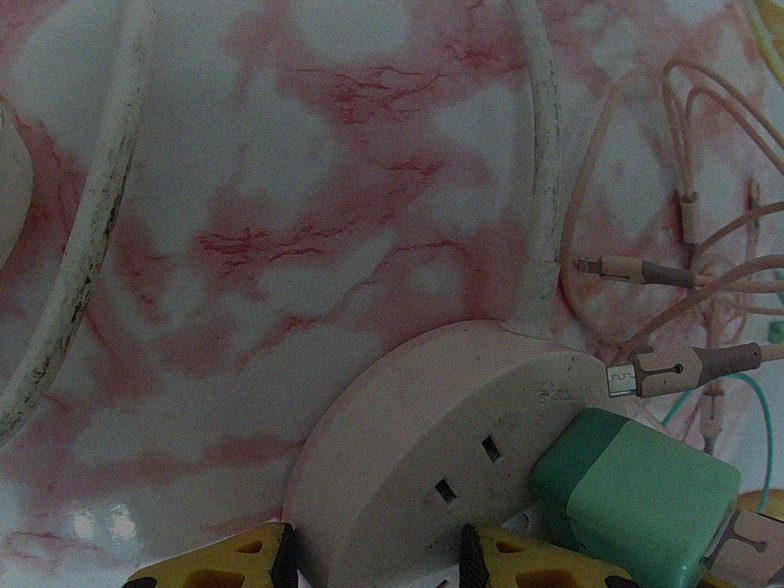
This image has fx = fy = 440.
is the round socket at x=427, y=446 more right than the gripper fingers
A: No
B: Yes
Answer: B: Yes
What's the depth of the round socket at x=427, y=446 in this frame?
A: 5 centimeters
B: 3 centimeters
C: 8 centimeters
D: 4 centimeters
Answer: C: 8 centimeters
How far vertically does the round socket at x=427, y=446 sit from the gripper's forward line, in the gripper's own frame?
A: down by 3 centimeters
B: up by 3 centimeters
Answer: B: up by 3 centimeters
